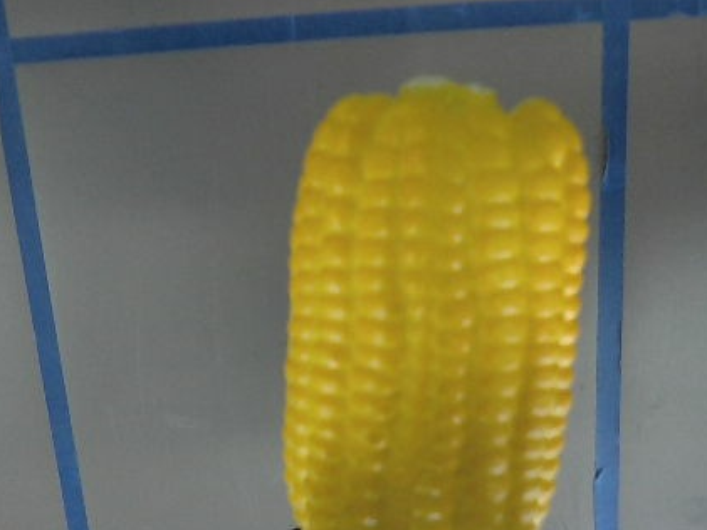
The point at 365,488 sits thirteen centimetres from the camera.
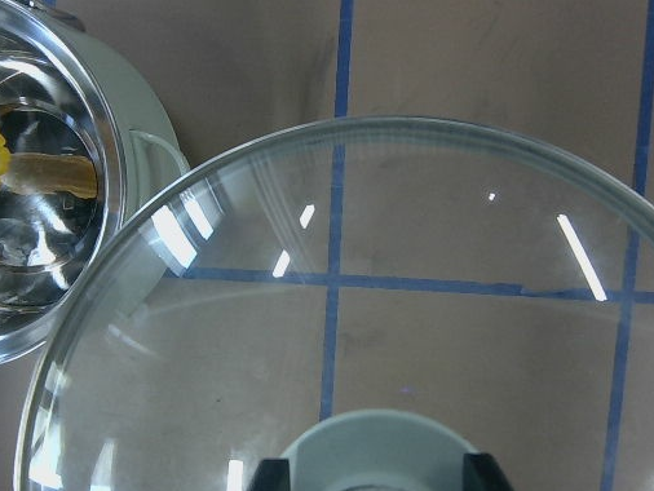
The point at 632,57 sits forty-six centimetres from the camera.
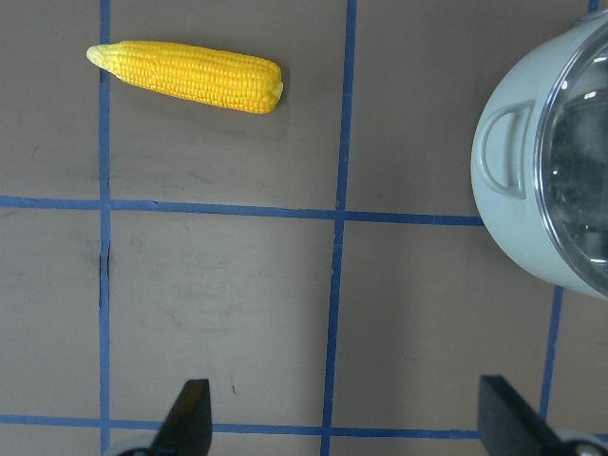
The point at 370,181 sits forty-five centimetres from the camera.
